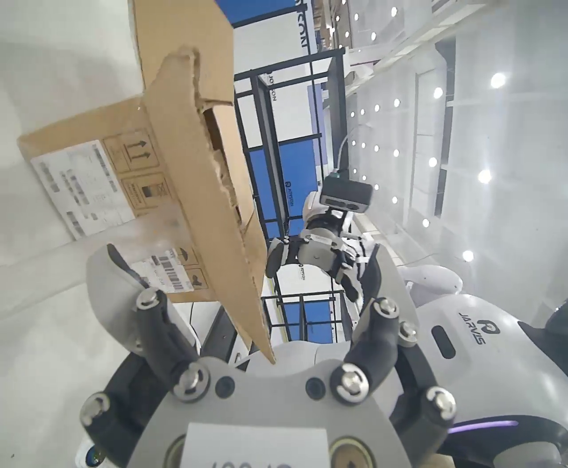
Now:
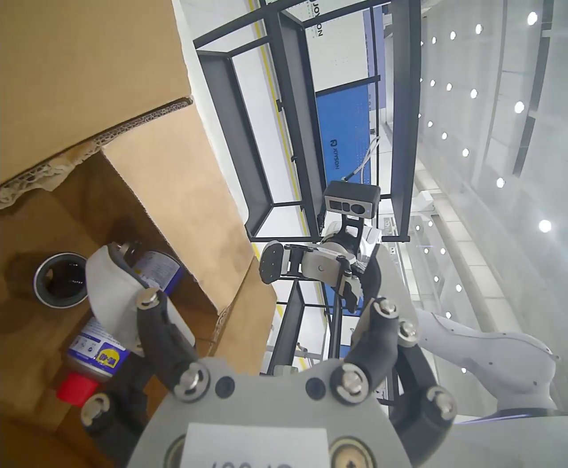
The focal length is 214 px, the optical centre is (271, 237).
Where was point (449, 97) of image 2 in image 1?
[377, 156]
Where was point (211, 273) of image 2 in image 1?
[238, 195]
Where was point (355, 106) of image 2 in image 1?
[306, 157]
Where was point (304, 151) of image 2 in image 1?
[273, 171]
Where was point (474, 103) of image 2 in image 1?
[397, 160]
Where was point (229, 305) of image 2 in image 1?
[244, 223]
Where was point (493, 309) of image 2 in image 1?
hidden
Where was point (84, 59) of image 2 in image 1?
[216, 69]
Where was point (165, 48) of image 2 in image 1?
[229, 77]
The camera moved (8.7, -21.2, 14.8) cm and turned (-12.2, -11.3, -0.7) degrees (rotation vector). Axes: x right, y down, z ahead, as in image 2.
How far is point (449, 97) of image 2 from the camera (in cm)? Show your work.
Same point in image 1: (377, 156)
Lens distortion: too large to triangulate
Depth by eye ≈ 416.9 cm
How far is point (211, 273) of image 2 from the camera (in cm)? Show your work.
Same point in image 1: (238, 195)
Lens distortion: small
With the camera's turn undone = (238, 195) rotated by (12.2, 11.3, 0.7) degrees = (281, 145)
Parallax in y = 145 - 273 = -128 px
Pixels from centre = 145 - 237 = -92 px
Depth = (focal length · move down - pixels from centre · move ahead) / parallax = (214 · (-21.2) - (-92) · 14.8) / (-128) = (-4536.8 - (-1361.6)) / (-128) = -3175.2 / (-128) = 24.8 cm
